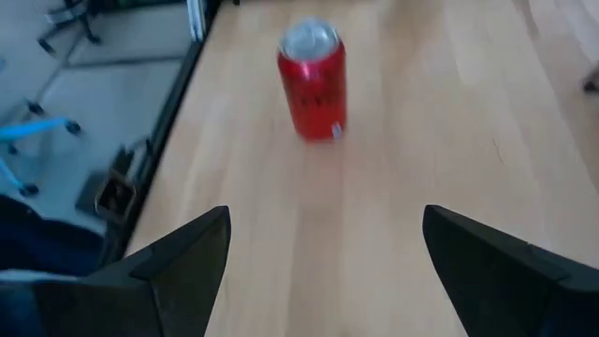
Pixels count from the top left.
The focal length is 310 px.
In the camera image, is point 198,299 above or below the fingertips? below
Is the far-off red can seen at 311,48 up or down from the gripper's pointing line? up
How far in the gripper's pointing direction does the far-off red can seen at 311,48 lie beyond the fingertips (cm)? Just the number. 19.3
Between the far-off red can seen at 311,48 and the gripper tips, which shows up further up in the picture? the far-off red can seen at 311,48
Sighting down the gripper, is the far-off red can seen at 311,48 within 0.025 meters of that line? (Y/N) N
